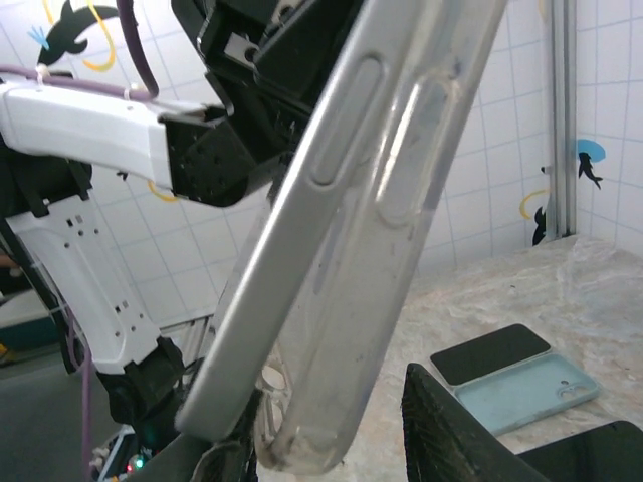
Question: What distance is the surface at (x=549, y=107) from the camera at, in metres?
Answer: 0.748m

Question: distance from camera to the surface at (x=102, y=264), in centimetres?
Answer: 42.1cm

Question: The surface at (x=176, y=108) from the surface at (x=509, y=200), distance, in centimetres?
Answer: 72.3cm

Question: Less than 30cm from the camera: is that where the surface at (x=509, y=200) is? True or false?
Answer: false

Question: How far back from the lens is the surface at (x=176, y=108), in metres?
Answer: 0.284m

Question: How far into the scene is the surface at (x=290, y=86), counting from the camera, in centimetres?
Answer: 13.7cm

